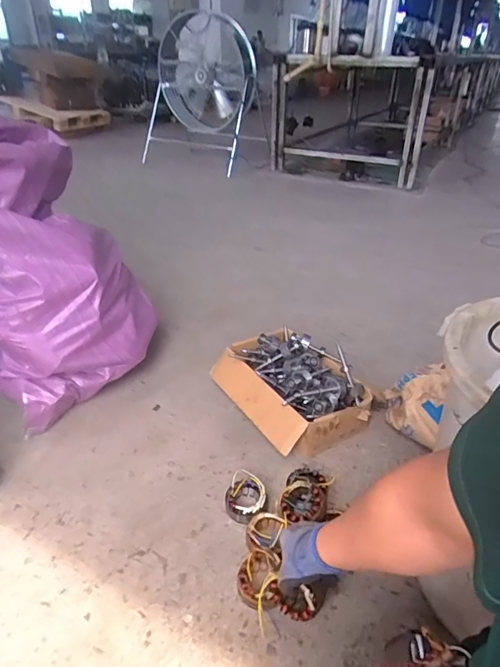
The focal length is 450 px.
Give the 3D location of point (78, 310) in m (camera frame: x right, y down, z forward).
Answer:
(-0.408, -0.056, 1.071)

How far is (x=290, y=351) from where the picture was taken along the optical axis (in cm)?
116.5

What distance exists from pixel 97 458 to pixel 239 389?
0.376m

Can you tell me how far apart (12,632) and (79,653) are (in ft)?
0.397

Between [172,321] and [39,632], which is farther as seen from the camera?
[172,321]

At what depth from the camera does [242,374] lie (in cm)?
116.7

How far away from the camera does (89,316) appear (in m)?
1.091

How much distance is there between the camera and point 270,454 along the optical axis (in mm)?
1054

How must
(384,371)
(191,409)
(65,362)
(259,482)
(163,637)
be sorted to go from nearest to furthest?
(163,637) → (259,482) → (65,362) → (191,409) → (384,371)

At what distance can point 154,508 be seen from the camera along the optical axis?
0.939 meters

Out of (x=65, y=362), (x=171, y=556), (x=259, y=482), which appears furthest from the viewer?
(x=65, y=362)

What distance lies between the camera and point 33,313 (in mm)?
1016

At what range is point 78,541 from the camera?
2.872ft

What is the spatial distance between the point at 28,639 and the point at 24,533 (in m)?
0.211

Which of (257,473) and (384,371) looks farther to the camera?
(384,371)

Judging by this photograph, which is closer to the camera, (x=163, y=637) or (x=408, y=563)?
(x=408, y=563)

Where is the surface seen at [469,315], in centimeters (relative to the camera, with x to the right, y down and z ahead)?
(32.6, -2.6, 67.0)

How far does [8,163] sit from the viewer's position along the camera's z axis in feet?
3.284

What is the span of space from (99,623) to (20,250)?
2.479 ft

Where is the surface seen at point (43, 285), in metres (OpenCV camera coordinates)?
(-0.468, -0.109, 1.020)

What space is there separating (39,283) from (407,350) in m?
1.065

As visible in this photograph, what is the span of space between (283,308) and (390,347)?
427 mm

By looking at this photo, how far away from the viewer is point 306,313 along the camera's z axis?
169.8 cm
